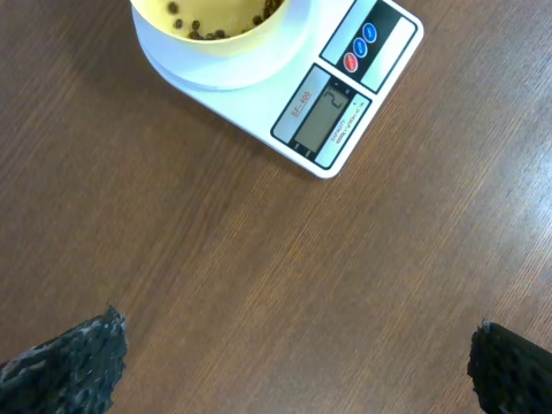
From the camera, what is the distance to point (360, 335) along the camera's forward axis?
0.294 metres

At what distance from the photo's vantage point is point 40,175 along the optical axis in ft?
1.097

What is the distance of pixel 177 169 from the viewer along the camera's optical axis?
32.2cm

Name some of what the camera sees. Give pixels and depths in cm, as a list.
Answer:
- bowl (213, 27): 31.2 cm

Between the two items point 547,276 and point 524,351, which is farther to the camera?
point 547,276

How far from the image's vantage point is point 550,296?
280mm

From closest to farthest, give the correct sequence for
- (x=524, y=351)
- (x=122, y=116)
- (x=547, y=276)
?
(x=524, y=351)
(x=547, y=276)
(x=122, y=116)

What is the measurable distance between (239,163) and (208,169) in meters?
0.027

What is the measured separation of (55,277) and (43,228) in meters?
0.044

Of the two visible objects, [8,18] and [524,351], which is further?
[8,18]

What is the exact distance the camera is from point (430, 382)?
0.937 feet

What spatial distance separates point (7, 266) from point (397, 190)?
0.334m

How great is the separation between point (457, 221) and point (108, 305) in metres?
0.295

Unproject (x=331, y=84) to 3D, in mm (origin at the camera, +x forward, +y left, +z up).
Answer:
(293, -45, 97)

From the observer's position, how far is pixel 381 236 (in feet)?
0.980

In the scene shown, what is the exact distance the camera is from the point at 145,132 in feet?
1.074

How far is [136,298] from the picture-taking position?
1.038 ft

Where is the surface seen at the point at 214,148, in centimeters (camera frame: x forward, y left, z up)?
(32.0, 5.1, 4.9)
